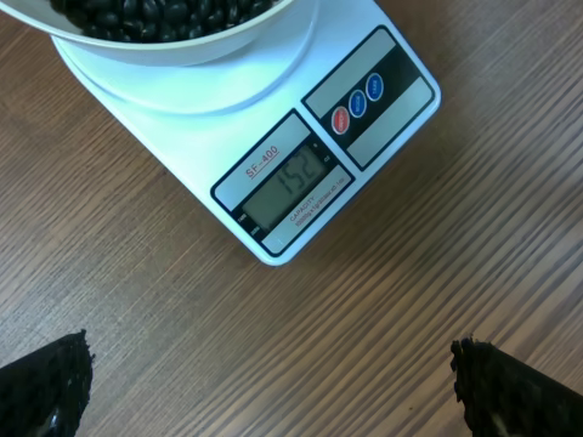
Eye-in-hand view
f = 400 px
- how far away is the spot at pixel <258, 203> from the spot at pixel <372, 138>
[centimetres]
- 7.8 cm
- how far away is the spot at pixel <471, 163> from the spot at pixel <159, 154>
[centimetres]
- 19.9 cm
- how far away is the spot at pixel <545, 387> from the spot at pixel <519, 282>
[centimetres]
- 23.1 cm
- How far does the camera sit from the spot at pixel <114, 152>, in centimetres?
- 22.9 cm
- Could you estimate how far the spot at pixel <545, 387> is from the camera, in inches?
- 2.8 in
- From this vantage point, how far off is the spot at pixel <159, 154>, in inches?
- 8.3 in
